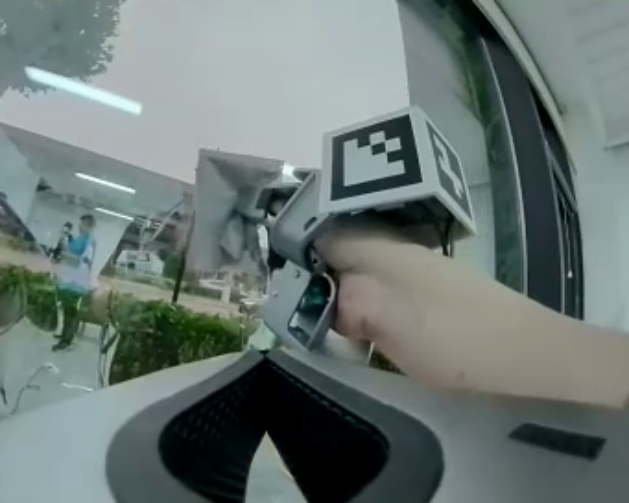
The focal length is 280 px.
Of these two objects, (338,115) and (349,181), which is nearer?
(349,181)

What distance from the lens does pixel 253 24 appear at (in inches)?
24.37

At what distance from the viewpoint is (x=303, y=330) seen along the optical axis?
0.178 m

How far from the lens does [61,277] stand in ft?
1.372

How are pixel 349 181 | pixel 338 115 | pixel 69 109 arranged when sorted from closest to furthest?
pixel 349 181 < pixel 69 109 < pixel 338 115

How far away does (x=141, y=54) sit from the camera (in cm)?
46.2

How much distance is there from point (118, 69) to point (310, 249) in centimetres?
64.0

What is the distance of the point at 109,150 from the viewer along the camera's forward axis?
44.6cm

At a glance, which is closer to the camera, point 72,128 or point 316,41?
point 72,128

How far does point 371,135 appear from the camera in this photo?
0.156 meters

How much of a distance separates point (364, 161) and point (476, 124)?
1.251m

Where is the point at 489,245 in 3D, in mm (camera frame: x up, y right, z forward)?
(9, 635, 964)

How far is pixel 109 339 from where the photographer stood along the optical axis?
47.6 cm

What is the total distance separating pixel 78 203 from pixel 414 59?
1262mm

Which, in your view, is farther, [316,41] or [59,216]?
[316,41]

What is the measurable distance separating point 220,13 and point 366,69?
51.3 centimetres

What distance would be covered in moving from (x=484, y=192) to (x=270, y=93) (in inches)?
34.22

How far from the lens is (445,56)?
43.00 inches

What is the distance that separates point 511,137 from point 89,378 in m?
1.517

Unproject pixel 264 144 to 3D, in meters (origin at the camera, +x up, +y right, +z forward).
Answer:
(0.255, -0.113, 0.622)

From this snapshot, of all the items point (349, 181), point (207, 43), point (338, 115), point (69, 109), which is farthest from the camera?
point (338, 115)

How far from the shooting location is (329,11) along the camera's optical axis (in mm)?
761

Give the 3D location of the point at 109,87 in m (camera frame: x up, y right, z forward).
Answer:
(0.352, -0.429, 0.429)
